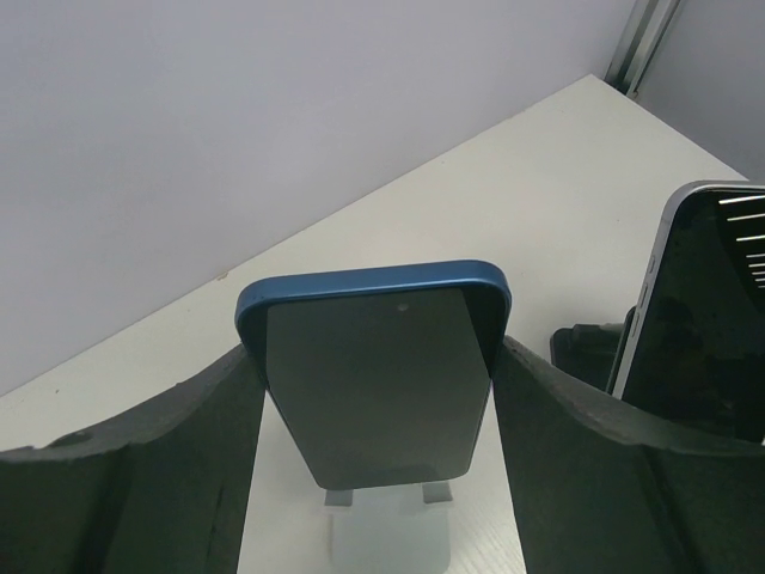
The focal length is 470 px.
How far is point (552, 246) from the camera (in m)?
0.36
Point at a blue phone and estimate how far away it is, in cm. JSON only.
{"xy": [375, 358], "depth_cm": 13.1}
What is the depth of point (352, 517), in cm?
27.4
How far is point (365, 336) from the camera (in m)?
0.12
